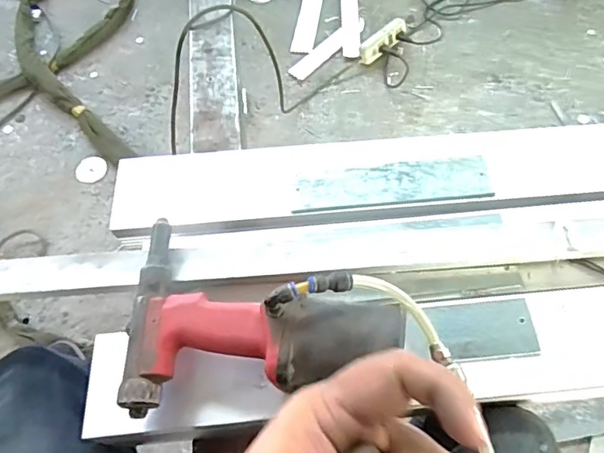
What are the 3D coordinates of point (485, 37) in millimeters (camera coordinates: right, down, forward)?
(534, -551, 1432)

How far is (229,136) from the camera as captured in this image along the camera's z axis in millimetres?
795

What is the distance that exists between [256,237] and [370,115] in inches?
33.61

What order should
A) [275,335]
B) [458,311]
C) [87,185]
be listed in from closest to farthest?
[275,335] → [458,311] → [87,185]

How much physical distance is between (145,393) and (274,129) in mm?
976

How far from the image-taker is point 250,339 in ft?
1.578

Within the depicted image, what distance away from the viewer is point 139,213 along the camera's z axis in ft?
2.001

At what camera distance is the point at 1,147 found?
1380 millimetres

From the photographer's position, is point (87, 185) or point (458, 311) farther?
point (87, 185)

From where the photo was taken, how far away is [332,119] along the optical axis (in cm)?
135.5

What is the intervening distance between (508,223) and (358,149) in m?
0.208

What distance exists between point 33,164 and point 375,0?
108.1 cm

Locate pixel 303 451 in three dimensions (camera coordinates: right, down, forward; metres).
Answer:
(0.001, 0.083, 0.191)

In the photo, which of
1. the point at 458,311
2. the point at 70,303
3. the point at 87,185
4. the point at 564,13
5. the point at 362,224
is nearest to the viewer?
the point at 458,311

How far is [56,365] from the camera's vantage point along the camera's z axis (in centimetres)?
59.5

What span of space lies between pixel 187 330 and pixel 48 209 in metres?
0.940

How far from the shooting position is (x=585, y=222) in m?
0.545

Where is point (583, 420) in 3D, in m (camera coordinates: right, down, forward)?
(0.538, 0.371, 0.957)

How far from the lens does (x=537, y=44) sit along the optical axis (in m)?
1.404

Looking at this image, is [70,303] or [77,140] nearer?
[70,303]

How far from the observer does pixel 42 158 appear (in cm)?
135.9

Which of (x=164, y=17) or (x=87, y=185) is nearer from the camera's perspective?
(x=87, y=185)

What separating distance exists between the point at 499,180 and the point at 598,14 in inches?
47.26
